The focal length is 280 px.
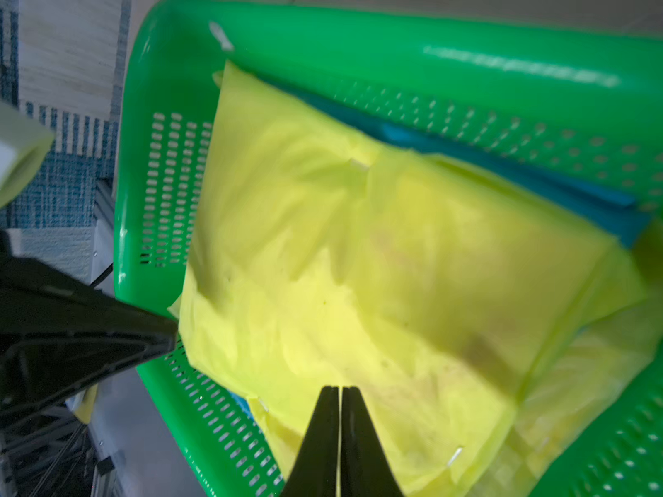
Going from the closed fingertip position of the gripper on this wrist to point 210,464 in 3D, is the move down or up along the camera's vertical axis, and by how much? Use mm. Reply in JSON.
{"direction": "down", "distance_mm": 87}

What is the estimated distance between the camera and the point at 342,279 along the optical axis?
124 mm

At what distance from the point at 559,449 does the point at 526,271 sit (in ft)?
0.34

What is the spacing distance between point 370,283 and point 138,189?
226mm

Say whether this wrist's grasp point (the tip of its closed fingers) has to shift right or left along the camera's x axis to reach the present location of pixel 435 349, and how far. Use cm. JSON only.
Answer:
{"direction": "right", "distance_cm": 3.6}

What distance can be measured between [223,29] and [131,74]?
107 millimetres

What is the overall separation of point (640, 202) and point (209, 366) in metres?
0.23

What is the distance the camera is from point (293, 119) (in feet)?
0.48

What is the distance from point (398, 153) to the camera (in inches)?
4.64

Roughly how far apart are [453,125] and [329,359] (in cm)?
10.9

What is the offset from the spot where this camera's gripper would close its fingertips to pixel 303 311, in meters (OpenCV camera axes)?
(-0.017, -0.022, 0.042)

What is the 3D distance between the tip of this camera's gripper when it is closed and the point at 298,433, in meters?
0.08

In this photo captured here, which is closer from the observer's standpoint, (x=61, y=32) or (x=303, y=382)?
(x=303, y=382)

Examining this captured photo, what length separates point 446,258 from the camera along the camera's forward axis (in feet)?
0.34

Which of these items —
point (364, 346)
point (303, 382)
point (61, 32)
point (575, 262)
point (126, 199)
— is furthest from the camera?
point (61, 32)

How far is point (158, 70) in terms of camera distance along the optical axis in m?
0.21

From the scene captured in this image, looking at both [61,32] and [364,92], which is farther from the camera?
[61,32]

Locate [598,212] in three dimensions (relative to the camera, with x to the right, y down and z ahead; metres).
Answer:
(0.094, -0.012, 0.095)

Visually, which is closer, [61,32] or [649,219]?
[649,219]

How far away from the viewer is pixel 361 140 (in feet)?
0.42

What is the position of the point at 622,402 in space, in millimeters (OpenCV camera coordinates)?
(128, 63, 119)

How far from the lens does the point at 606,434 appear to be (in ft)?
0.40

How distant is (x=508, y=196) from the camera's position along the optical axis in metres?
0.10

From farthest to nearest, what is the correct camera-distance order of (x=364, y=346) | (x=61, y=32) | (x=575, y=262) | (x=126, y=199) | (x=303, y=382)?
1. (x=61, y=32)
2. (x=126, y=199)
3. (x=303, y=382)
4. (x=364, y=346)
5. (x=575, y=262)

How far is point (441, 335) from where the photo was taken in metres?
0.10

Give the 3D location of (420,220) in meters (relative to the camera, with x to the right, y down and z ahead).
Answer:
(0.036, -0.010, 0.110)
